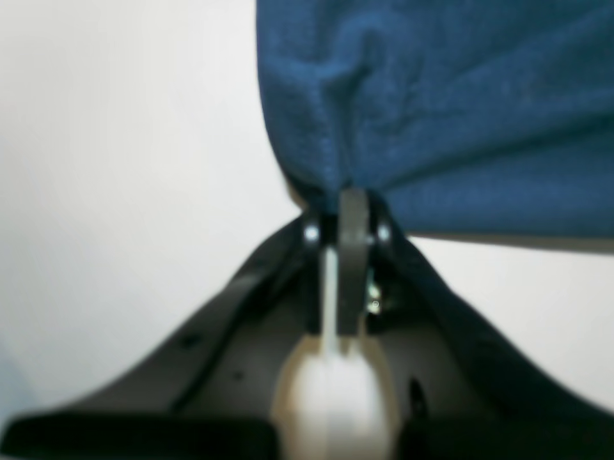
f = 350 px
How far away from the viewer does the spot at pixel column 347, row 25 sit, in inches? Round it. 5
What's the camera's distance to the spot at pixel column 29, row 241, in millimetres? 133
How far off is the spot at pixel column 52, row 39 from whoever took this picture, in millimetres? 127
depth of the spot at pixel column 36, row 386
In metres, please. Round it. 0.13
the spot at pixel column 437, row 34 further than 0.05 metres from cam yep
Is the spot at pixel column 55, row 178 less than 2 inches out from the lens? nope
